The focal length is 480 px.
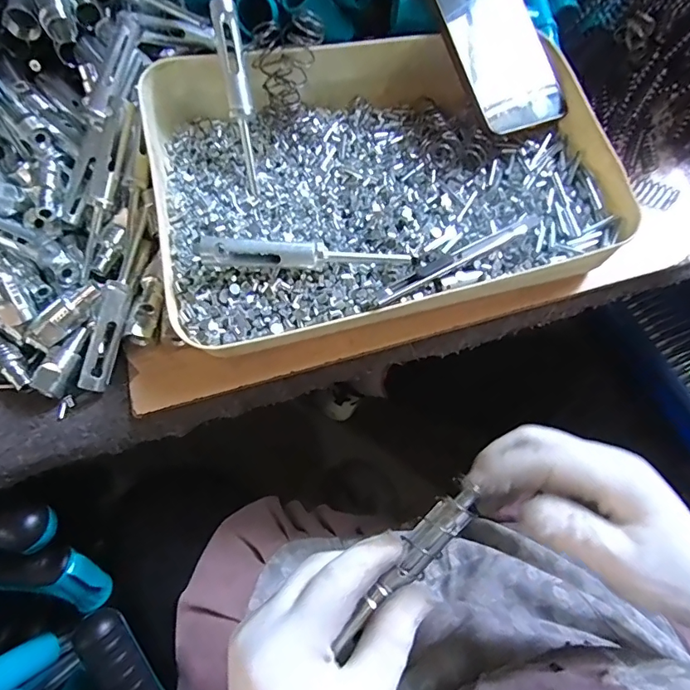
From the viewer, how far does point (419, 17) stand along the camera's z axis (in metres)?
0.373

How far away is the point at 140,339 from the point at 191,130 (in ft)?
0.558

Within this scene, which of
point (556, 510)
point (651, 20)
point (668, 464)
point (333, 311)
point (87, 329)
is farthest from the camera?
point (668, 464)

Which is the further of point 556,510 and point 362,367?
point 362,367

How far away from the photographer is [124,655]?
1.185 ft

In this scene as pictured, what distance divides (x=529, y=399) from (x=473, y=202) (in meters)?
0.437

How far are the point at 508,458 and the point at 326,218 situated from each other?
0.650 ft

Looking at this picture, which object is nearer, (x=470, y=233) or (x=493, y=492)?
(x=493, y=492)

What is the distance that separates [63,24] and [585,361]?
0.673 meters

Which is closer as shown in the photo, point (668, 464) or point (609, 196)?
point (609, 196)

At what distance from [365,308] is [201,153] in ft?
0.611

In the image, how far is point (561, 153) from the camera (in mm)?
371

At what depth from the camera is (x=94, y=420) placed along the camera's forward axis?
12.67 inches

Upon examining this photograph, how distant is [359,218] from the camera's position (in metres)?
0.338

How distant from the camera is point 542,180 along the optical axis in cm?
36.2

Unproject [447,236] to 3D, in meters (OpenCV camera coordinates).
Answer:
(0.071, -0.075, 0.328)

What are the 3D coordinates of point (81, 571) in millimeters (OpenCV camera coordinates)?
(-217, 187, 392)

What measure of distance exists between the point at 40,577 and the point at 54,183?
0.995ft

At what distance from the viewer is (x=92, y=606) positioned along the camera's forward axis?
414mm

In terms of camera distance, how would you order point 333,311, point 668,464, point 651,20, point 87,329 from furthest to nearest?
point 668,464 → point 651,20 → point 87,329 → point 333,311

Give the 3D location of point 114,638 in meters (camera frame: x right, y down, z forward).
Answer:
(-0.176, 0.224, 0.361)

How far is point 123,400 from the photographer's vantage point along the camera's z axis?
330 millimetres

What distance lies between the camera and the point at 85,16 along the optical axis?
37.5 centimetres
